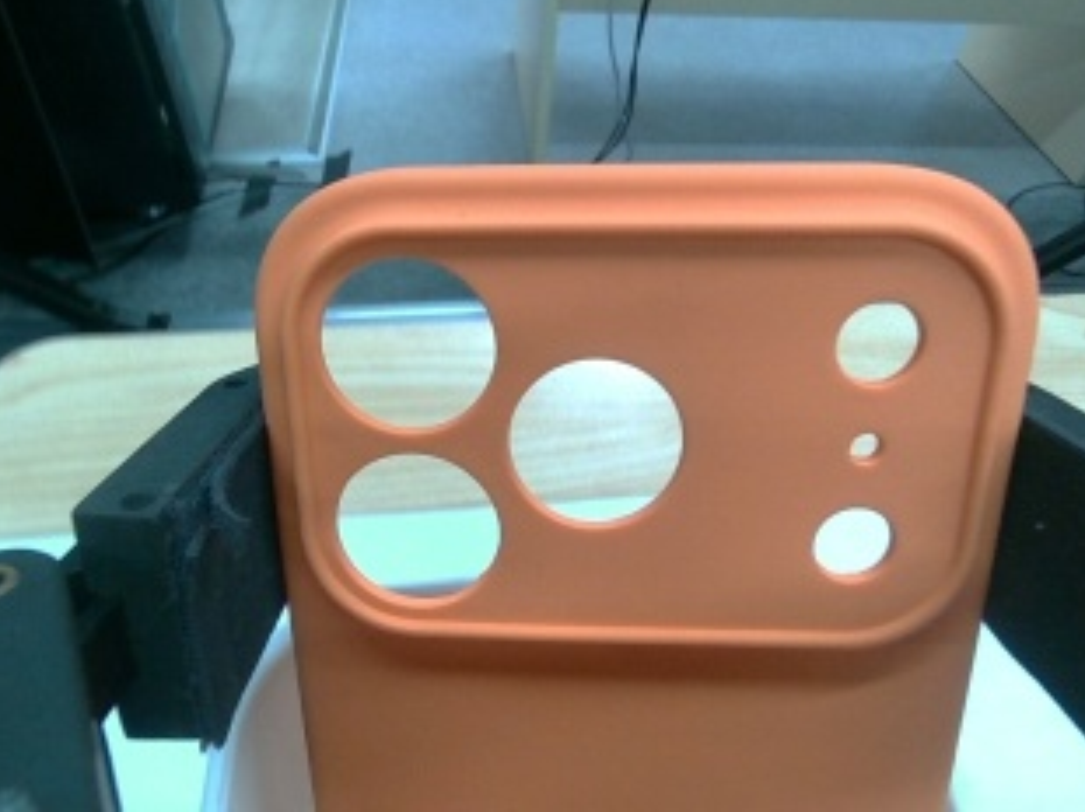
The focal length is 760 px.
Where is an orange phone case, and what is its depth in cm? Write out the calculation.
Pixel: (659, 670)
Edge pixels: (278, 488), (1002, 488)
Size in the image = 1002 − 278 = 724 px
Real size ≈ 7.8 cm
Distance = focal length × real size / size in the image = 760 × 7.8 / 724 = 8.2 cm
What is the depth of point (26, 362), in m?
0.291
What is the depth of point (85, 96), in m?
1.143
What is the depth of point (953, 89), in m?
1.861
